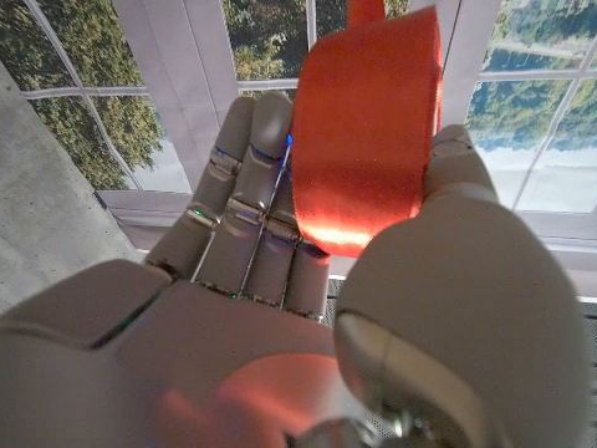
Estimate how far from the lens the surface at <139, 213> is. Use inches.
26.3 inches or so.
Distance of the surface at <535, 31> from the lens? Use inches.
Roughly 13.1 inches.
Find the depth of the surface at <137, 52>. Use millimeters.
421 millimeters or so.
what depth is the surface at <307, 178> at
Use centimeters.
9.7 centimeters from the camera.
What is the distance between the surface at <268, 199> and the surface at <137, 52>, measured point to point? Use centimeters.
Straight line: 44.3 centimeters.
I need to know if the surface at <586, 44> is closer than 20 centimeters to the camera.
no
